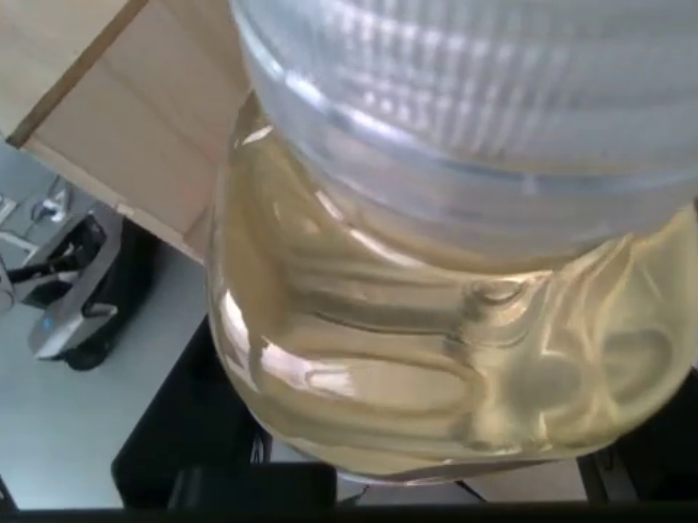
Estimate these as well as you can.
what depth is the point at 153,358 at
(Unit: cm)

159.1 centimeters

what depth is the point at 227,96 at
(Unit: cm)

71.1 centimeters

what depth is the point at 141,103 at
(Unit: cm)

64.0 centimeters

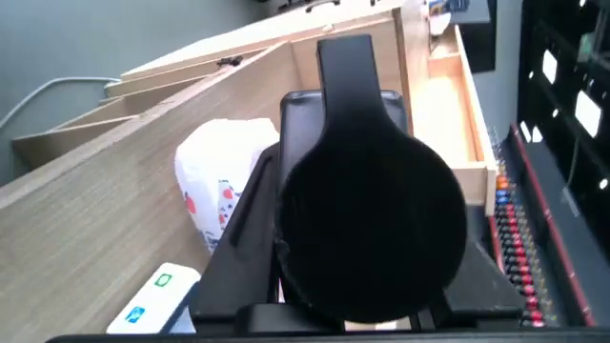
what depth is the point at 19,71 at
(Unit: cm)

80.8 centimeters

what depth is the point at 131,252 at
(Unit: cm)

34.4 centimeters

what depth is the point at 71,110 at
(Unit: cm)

91.8 centimeters

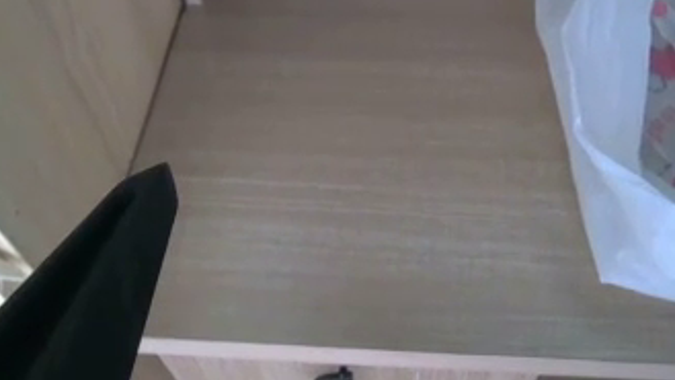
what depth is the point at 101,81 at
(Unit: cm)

46.5 centimeters

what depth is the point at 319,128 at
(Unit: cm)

53.7 centimeters

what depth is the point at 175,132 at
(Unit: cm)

53.8 centimeters

